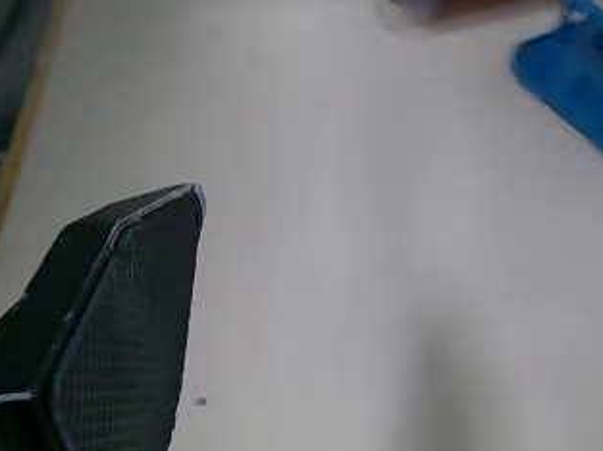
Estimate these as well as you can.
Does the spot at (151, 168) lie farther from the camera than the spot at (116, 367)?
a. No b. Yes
b

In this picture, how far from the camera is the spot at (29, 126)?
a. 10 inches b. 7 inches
a

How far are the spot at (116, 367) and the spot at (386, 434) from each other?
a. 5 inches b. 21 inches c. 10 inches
a

